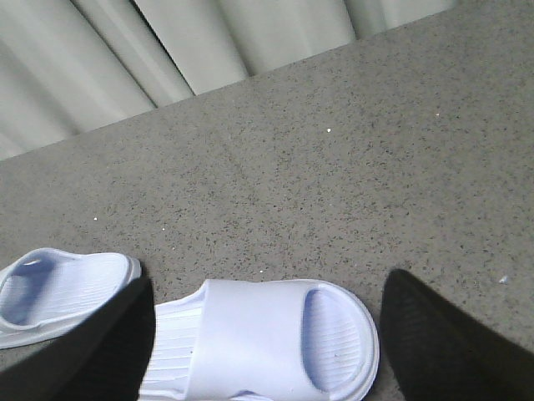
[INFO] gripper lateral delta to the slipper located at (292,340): right by 16 millimetres
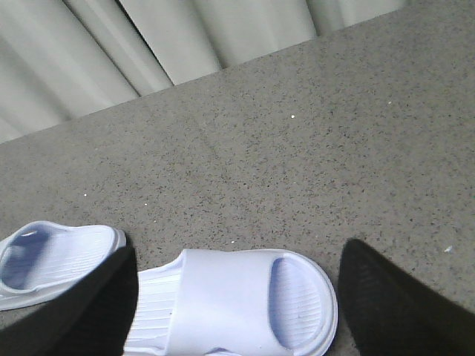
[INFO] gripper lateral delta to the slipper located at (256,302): right by 14 millimetres
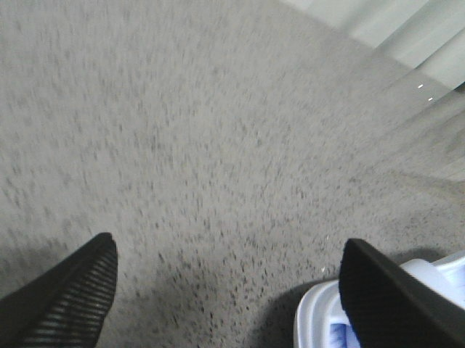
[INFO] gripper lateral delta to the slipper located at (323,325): right by 45 millimetres
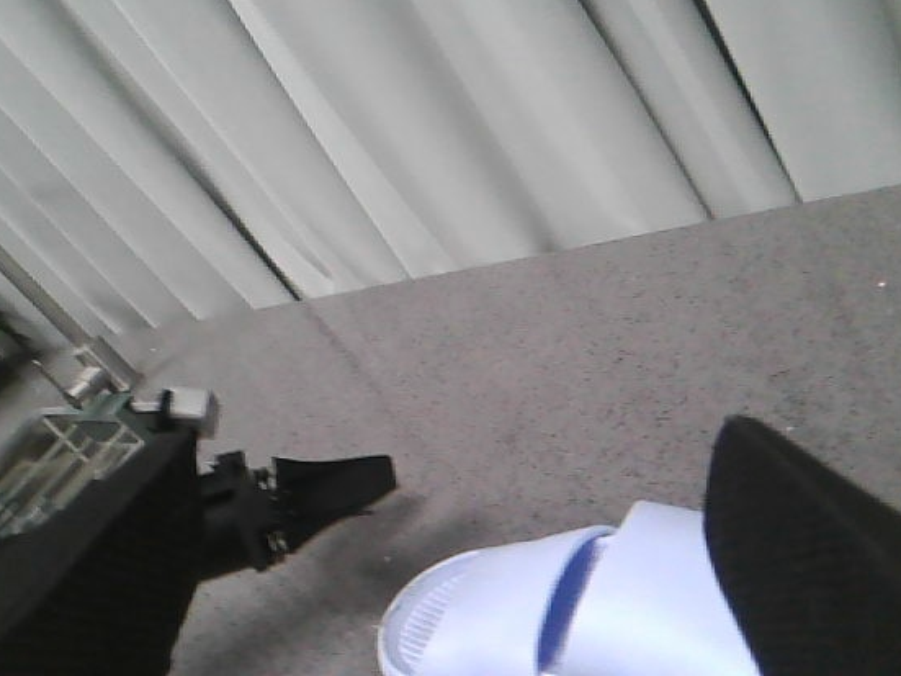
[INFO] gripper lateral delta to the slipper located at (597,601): right by 57 millimetres
